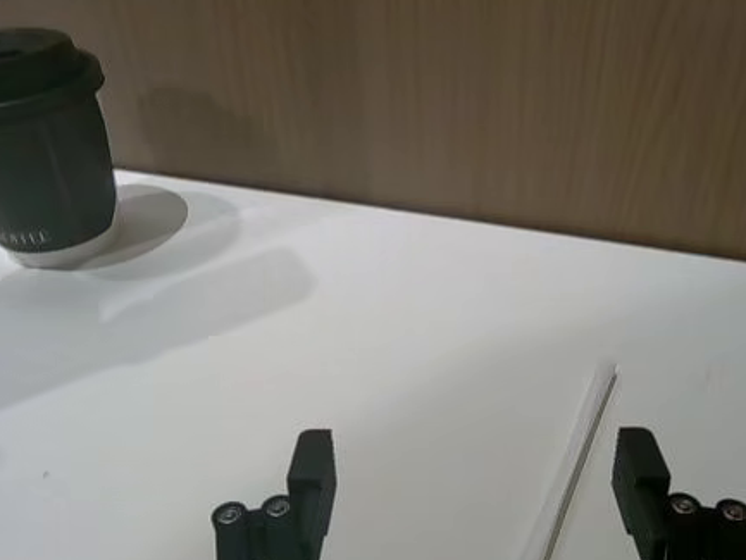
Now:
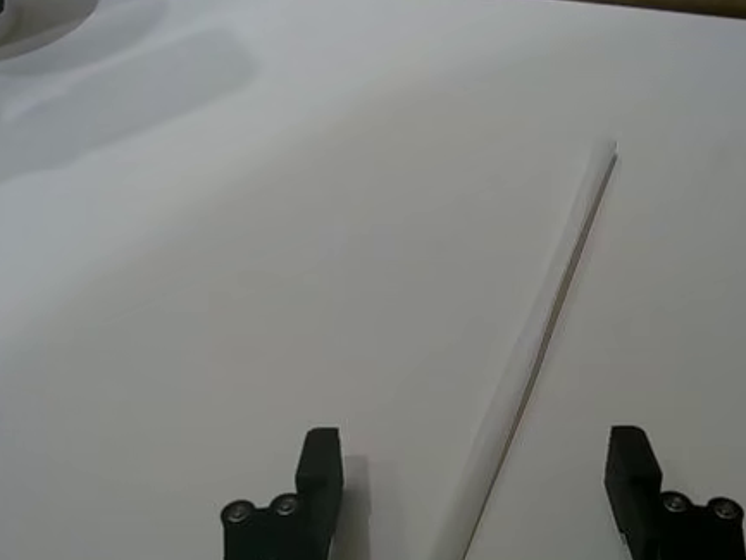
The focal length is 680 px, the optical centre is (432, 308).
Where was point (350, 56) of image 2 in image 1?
[393, 276]
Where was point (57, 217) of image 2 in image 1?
[139, 406]
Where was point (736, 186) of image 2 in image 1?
[722, 406]
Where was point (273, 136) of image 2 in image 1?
[325, 344]
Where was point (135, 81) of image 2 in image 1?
[212, 290]
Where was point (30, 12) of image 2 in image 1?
[130, 227]
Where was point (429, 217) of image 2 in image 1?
[456, 422]
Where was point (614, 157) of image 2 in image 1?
[614, 376]
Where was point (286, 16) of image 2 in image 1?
[341, 240]
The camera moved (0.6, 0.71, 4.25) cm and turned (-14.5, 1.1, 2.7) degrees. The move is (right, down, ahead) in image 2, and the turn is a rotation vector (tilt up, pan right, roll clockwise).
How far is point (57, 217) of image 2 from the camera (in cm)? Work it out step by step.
Same point in image 1: (139, 406)
Lens distortion: small
Without the rotation = (139, 406) rotated by (14.5, -1.1, -2.7) degrees = (126, 247)
Disparity in x = 126 - 57 = 69 px
Pixels from centre = 126 - 432 = -306 px
Depth = (focal length * move right - pixels from centre * move ahead) / disparity = (680 * 0.6 - (-306) * 4.25) / 69 = (408 - (-1300.5)) / 69 = 1708.5 / 69 = 24.8 cm
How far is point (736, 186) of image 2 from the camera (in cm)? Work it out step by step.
Same point in image 1: (722, 406)
Lens distortion: small
Without the rotation = (722, 406) rotated by (14.5, -1.1, -2.7) degrees = (706, 220)
Disparity in y = 220 - 186 = 34 px
Pixels from centre = 220 - 308 = -88 px
Depth = (focal length * move down - pixels from centre * move ahead) / disparity = (680 * 0.71 - (-88) * 4.25) / 34 = (482.8 - (-374)) / 34 = 856.8 / 34 = 25.2 cm
